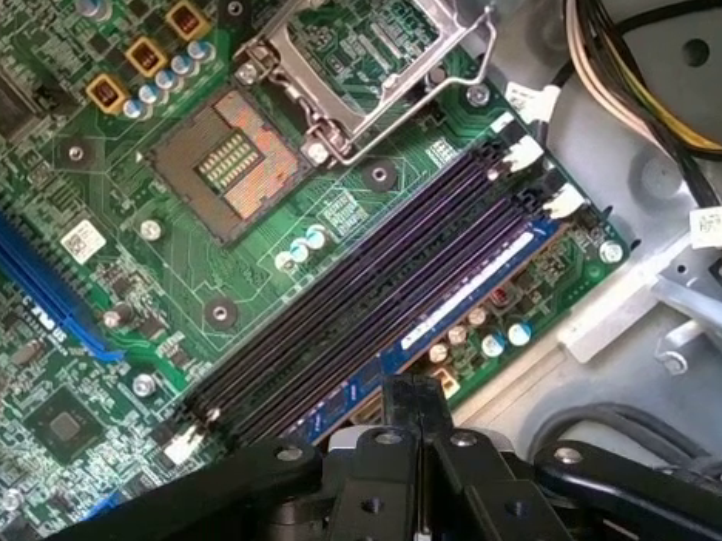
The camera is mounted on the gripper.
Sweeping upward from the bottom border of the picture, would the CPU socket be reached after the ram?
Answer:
yes
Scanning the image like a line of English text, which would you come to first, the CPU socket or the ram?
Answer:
the CPU socket
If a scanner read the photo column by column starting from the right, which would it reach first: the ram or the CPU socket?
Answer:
the ram
